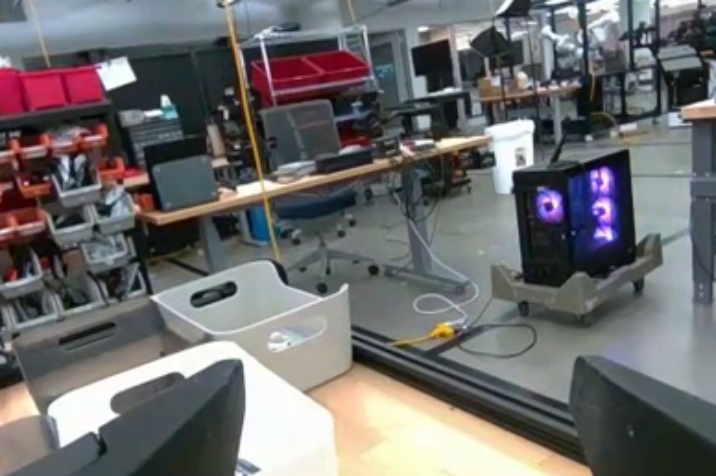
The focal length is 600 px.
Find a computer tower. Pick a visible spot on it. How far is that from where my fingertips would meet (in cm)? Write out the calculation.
Where the fingertips would meet: at (406, 378), depth: about 10.9 cm
Computer tower: at (576, 226), depth: about 249.4 cm
Ahead = object depth - fingertip depth = 249.4 - 10.9 = 238.5 cm
Right of the fingertips: about 94.6 cm
Down from the fingertips: about -23.1 cm
Straight-line distance = sqrt(ahead^2 + right^2 + down^2) = sqrt(238.5^2 + 94.6^2 + (-23.1)^2) = 257.6 cm
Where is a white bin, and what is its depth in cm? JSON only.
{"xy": [237, 305], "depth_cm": 69.1}
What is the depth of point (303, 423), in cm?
33.7
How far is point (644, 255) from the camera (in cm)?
262.9
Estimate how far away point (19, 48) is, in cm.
419.4
